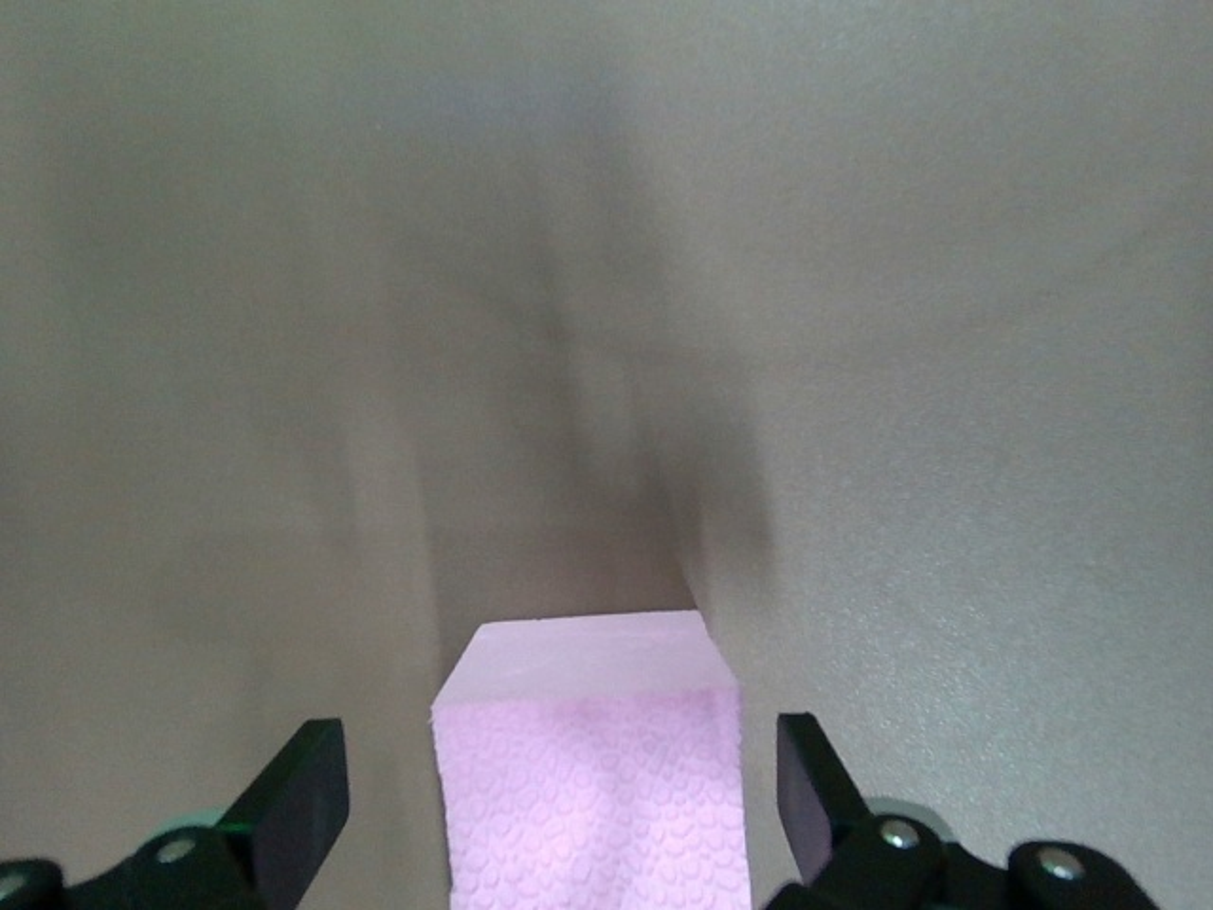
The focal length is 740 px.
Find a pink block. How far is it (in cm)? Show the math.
Pixel: (588, 734)
Endpoints: (441, 775), (738, 758)
Size in the image = √((738 − 441)² + (775 − 758)²) = 297 px
True size ≈ 5.7 cm
Distance = focal length × true size ÷ size in the image = 740 × 5.7 ÷ 297 = 14.2 cm
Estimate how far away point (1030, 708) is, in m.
0.192
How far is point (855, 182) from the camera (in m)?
0.192
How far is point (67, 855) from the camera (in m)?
0.230
